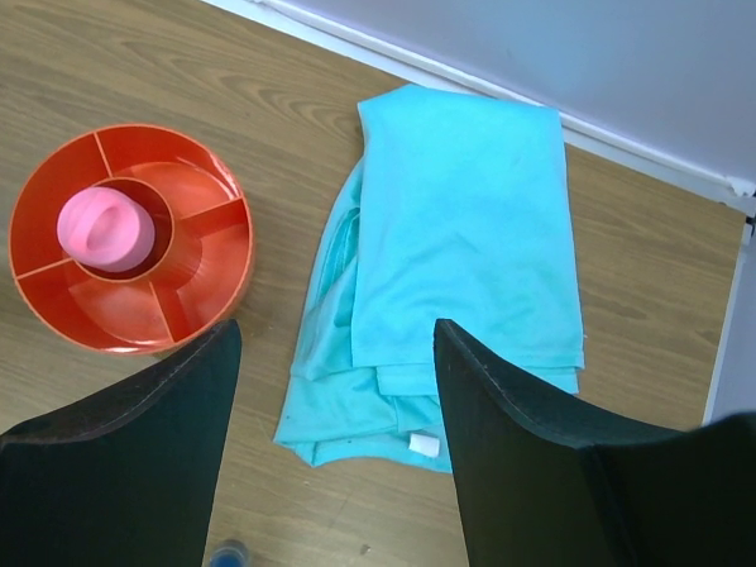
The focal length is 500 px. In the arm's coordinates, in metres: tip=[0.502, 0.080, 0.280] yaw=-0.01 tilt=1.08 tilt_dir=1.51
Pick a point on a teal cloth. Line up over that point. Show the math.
Teal cloth: pixel (465, 239)
Going straight down, the gripper lands at: (317, 356)
Offset right in the image: about 0.121 m
Offset up in the image: about 0.094 m
Image right, in the arm's axes = (cos(yaw), sin(yaw)) = (cos(-0.01), sin(-0.01)) = (1.000, -0.010)
Image up, in the arm's axes = (-sin(yaw), cos(yaw)) = (0.010, 1.000)
Move = offset right * image right + offset up * image up = 0.121 * (1.000, -0.010) + 0.094 * (0.010, 1.000) = (0.122, 0.093) m
New position = tip + move = (0.502, 0.080) + (0.122, 0.093) = (0.624, 0.173) m
Distance to move = sqrt(0.122^2 + 0.093^2) = 0.153 m
Lined up before moving (within 0.02 m)? 0.153 >= 0.02, so no
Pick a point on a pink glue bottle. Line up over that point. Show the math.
Pink glue bottle: pixel (105, 228)
Going straight down, the gripper lands at: (317, 356)
Offset right in the image: about -0.114 m
Offset up in the image: about 0.061 m
Image right, in the arm's axes = (cos(yaw), sin(yaw)) = (cos(-0.01), sin(-0.01)) = (1.000, -0.010)
Image up, in the arm's axes = (-sin(yaw), cos(yaw)) = (0.010, 1.000)
Move = offset right * image right + offset up * image up = -0.114 * (1.000, -0.010) + 0.061 * (0.010, 1.000) = (-0.113, 0.062) m
New position = tip + move = (0.502, 0.080) + (-0.113, 0.062) = (0.389, 0.142) m
Distance to move = sqrt((-0.113)^2 + 0.062^2) = 0.129 m
Lined up before moving (within 0.02 m)? 0.129 >= 0.02, so no
